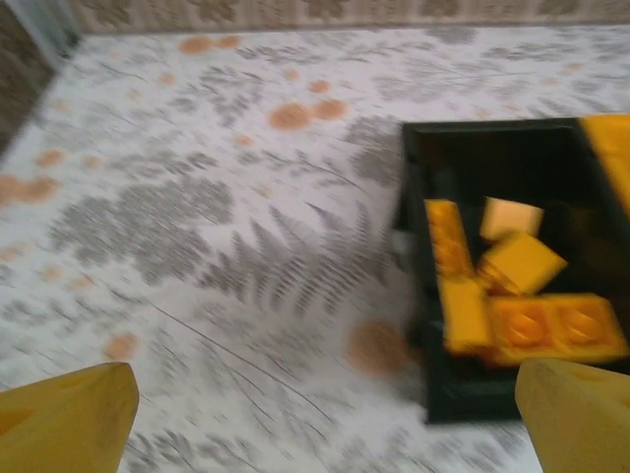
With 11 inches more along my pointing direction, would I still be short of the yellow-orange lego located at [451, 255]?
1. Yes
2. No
2. No
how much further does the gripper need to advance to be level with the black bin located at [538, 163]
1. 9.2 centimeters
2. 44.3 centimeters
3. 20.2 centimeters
3. 20.2 centimeters
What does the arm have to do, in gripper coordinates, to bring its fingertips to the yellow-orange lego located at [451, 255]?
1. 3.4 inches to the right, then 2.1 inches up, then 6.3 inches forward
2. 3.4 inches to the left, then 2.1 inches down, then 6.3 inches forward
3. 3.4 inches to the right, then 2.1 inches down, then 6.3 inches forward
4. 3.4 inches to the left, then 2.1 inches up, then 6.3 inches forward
3. 3.4 inches to the right, then 2.1 inches down, then 6.3 inches forward
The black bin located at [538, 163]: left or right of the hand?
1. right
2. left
1. right
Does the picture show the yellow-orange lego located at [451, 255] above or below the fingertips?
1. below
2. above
2. above
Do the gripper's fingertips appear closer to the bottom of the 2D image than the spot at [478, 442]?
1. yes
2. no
2. no
